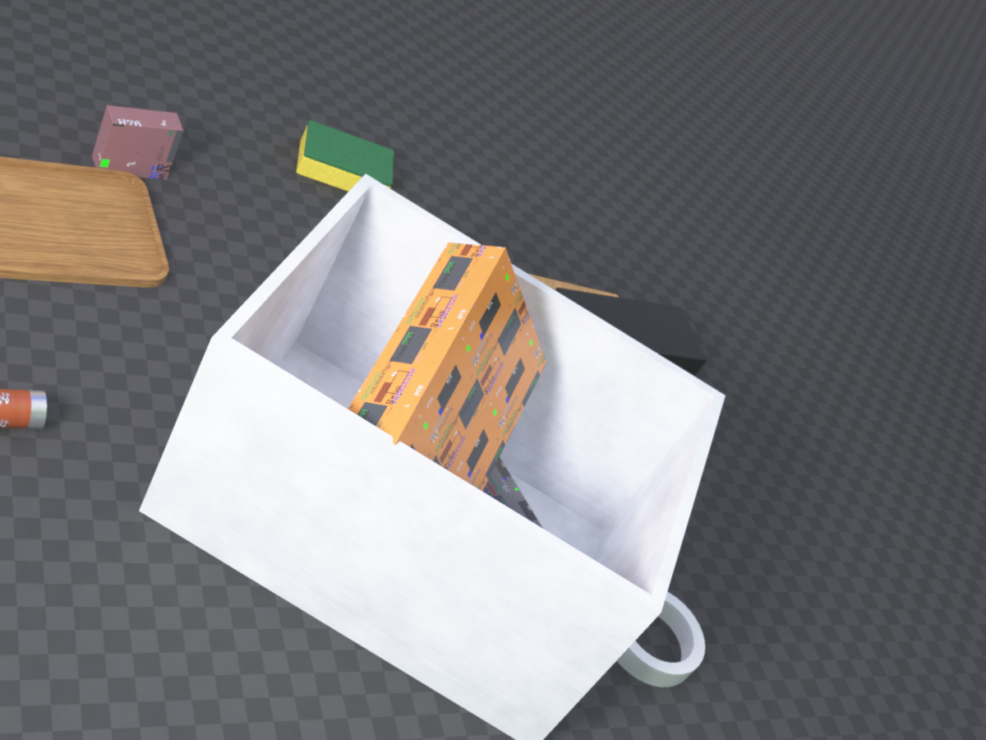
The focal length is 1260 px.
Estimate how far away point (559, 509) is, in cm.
131.4
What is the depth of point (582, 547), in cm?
129.1
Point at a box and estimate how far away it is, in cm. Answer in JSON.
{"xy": [457, 364], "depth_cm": 102.7}
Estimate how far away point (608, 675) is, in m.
1.19
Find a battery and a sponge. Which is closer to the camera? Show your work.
Battery: pixel (22, 409), depth ~ 107.0 cm
Sponge: pixel (342, 158), depth ~ 152.4 cm
Compare the depths: 107.0 < 152.4
Answer: battery
